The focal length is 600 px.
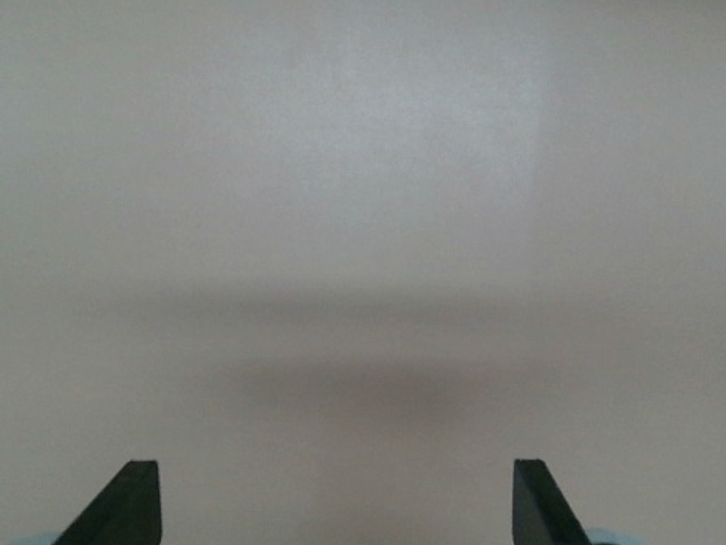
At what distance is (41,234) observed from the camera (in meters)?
0.58

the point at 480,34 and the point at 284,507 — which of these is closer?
the point at 480,34

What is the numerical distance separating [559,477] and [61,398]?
503 millimetres

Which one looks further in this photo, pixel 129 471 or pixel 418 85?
pixel 418 85

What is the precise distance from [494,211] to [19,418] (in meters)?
0.51

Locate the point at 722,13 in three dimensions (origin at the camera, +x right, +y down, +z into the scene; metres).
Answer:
(0.328, -0.237, 0.526)

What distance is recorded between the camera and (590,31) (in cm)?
53.2

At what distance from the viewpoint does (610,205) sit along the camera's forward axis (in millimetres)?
558

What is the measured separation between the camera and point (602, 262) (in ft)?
1.86

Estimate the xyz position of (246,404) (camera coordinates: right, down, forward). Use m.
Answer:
(-0.115, 0.131, 0.603)

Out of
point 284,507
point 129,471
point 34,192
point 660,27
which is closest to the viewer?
point 129,471

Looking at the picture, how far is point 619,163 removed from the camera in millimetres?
551

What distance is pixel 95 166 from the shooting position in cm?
56.7

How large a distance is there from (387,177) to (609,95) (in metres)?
0.22

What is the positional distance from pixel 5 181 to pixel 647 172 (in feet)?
2.00

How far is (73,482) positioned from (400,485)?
1.086 ft

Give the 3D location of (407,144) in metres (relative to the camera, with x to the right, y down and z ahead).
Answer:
(0.042, -0.119, 0.554)

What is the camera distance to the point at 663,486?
0.60 m

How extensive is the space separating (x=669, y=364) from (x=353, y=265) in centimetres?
32.3

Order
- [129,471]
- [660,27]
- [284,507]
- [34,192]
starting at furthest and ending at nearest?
[284,507] → [34,192] → [660,27] → [129,471]

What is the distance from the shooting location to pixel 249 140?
0.56 metres

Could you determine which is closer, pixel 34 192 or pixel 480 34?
pixel 480 34

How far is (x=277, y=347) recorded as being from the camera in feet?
1.94
